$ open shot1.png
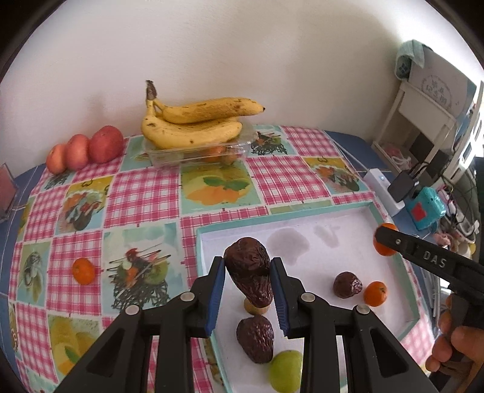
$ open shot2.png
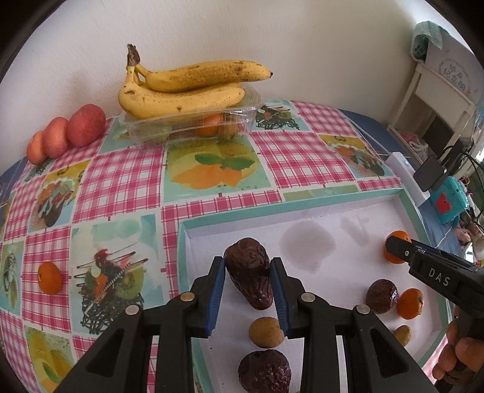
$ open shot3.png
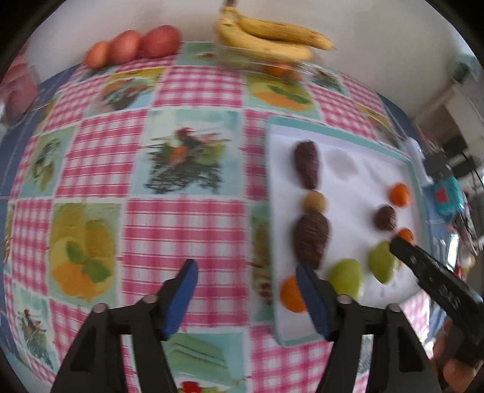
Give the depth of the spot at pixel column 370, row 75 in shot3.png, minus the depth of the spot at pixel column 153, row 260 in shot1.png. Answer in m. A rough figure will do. 0.11 m.
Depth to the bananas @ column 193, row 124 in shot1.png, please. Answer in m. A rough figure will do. 0.29 m.
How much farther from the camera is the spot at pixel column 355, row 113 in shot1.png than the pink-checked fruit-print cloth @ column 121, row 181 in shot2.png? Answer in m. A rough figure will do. 0.26 m.
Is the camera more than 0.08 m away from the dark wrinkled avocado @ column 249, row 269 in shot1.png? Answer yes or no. Yes.
